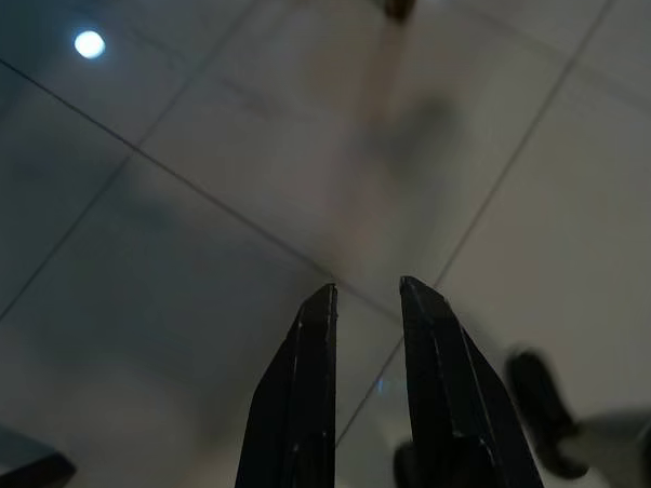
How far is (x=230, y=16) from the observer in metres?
0.85

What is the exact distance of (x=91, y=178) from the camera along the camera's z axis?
2.594 feet

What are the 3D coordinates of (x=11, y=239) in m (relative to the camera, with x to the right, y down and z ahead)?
(-0.550, -0.009, 0.778)

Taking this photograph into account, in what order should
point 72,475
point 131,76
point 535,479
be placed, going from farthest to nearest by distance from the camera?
point 131,76 → point 72,475 → point 535,479

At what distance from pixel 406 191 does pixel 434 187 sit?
0.05 m

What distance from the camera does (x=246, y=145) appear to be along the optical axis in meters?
0.78

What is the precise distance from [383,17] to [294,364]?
885 mm

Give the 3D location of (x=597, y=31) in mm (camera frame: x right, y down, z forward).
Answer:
(496, -388, 790)

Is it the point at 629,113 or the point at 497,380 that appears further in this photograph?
the point at 629,113

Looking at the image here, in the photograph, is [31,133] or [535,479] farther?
[31,133]

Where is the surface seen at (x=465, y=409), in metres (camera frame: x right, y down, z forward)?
(0.023, 0.027, 0.071)

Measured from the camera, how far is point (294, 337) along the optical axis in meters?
0.09

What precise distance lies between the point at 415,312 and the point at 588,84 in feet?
2.84

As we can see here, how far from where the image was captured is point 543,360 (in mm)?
625

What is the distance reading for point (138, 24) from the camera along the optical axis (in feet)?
2.86

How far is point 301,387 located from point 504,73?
850 mm

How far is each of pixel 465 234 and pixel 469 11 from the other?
44.2cm

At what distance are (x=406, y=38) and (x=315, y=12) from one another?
18.3 centimetres

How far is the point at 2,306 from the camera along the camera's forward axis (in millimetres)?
745

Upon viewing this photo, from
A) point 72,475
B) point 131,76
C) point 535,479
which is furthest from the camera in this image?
point 131,76

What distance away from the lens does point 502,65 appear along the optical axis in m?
0.79

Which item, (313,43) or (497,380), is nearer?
(497,380)

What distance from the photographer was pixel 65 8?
2.903ft
